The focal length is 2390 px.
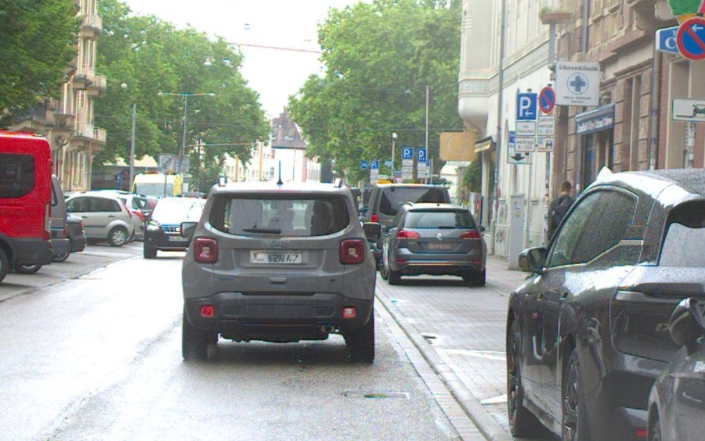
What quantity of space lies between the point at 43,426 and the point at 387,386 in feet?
14.5

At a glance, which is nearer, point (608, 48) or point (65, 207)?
point (65, 207)

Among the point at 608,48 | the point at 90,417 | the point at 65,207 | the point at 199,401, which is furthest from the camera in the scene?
the point at 608,48

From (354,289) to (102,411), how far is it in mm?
4927

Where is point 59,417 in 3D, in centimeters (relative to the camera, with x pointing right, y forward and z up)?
(-196, 1590, -131)

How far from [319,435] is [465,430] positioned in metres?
1.26

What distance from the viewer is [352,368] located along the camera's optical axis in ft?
68.1

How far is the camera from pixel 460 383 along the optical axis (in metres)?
19.8

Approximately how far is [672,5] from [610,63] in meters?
8.27

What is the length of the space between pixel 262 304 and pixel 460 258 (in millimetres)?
20797

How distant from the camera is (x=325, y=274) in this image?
832 inches

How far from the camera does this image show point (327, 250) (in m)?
21.2

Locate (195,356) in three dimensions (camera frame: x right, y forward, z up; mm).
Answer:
(-1469, 22303, -1262)

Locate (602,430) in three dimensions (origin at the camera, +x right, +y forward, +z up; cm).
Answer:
(125, 1193, -104)

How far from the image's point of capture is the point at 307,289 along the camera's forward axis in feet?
69.4

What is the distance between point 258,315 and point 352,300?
840 mm

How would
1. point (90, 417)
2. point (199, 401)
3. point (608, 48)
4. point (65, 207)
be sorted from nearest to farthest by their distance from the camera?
point (90, 417) → point (199, 401) → point (65, 207) → point (608, 48)

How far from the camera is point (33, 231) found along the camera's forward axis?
1514 inches

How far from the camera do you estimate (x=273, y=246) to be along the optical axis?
21.2 metres

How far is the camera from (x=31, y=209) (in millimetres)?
38389

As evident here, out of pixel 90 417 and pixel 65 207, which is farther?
pixel 65 207

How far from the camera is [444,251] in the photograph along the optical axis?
4177 centimetres
